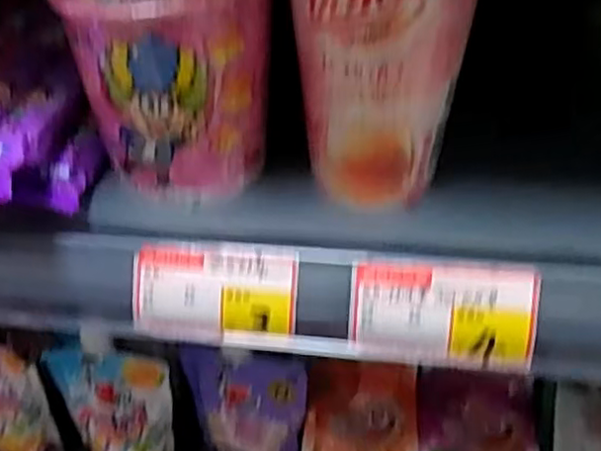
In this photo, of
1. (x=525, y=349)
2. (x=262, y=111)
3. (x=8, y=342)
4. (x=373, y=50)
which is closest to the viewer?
(x=373, y=50)

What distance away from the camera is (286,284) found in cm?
28.7

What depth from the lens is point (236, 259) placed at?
0.948 ft

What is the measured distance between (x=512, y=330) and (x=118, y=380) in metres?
0.260

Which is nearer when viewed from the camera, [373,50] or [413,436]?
[373,50]

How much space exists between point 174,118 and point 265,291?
0.080m

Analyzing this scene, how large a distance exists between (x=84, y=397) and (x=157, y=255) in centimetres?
20.1

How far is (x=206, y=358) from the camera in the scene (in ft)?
1.413

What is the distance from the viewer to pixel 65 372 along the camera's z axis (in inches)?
17.28

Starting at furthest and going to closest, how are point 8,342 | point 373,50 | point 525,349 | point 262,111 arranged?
point 8,342
point 262,111
point 525,349
point 373,50

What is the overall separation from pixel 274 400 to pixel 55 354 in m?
0.146

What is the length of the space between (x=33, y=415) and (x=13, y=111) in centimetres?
26.2

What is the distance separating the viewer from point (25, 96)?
11.94 inches

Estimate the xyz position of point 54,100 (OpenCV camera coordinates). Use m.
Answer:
(-0.111, -0.056, 0.304)

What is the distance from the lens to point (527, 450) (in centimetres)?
45.9

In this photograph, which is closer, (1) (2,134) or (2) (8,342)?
(1) (2,134)

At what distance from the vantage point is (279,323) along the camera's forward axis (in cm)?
28.9

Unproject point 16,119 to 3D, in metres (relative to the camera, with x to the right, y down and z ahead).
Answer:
(-0.122, -0.046, 0.288)

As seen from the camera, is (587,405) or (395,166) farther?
(587,405)

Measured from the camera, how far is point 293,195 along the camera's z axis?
0.325 metres

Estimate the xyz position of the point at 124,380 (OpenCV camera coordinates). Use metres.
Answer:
(-0.114, 0.100, 0.432)

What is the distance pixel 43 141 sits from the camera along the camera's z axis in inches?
11.37

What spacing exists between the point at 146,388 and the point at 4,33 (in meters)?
0.230
